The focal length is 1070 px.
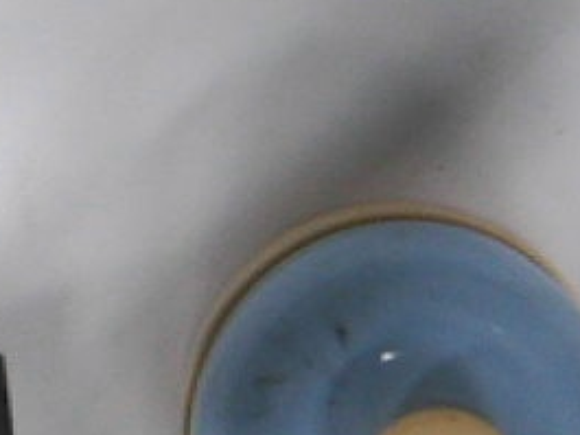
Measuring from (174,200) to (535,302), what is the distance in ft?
0.183

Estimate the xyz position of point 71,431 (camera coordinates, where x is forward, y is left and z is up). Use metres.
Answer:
(0.163, 0.032, -0.031)

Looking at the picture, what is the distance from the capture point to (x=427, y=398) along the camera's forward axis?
128 mm

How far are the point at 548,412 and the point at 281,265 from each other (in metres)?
0.041

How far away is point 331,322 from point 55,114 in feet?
0.176

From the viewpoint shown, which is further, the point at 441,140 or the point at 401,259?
the point at 441,140

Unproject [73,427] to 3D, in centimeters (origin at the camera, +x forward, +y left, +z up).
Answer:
(16.3, 3.1, -3.1)

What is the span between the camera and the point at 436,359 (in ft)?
0.430

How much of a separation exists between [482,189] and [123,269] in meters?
0.055

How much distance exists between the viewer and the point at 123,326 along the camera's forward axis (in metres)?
0.162

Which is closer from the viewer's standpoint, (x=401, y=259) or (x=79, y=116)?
(x=401, y=259)

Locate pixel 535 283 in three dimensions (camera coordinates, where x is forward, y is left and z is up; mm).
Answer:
(141, -33, -9)

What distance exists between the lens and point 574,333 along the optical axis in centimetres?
13.7

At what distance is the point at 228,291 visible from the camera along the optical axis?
15.9 cm

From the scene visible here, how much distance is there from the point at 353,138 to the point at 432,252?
28 millimetres

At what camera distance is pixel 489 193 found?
0.162 meters

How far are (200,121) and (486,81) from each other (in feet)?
0.143

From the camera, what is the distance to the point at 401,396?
0.129 m

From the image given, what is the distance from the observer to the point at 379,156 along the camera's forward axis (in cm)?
16.1

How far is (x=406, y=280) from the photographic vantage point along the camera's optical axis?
13.8cm

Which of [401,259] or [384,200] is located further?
[384,200]
